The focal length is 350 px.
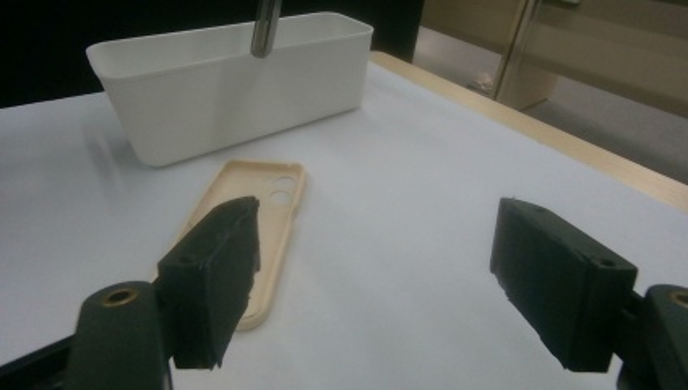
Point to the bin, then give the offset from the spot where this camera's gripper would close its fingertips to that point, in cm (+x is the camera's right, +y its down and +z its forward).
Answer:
(236,82), offset (-10.8, -11.1, 21.4)

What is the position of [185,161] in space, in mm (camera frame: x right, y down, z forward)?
(-154, -32, 345)

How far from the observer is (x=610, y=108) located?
205.0cm

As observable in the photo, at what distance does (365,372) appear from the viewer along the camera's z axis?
7.79 inches

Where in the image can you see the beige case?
(260,220)

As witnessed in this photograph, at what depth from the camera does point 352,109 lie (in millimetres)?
441

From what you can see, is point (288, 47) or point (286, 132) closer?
point (288, 47)

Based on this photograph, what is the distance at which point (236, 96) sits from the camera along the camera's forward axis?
334 millimetres

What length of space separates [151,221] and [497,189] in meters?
0.30

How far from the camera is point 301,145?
37.4 centimetres

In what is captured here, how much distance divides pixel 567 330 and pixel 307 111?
0.36 m

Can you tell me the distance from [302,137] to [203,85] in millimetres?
115

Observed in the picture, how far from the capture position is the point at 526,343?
213mm

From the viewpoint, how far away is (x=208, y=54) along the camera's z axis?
389mm

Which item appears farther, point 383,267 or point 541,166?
point 541,166

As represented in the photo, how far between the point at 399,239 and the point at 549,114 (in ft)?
6.82

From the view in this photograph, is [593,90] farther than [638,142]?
Yes

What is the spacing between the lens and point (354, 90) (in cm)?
41.8

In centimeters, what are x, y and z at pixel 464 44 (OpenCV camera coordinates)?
(98.1, -121.2, 283.8)
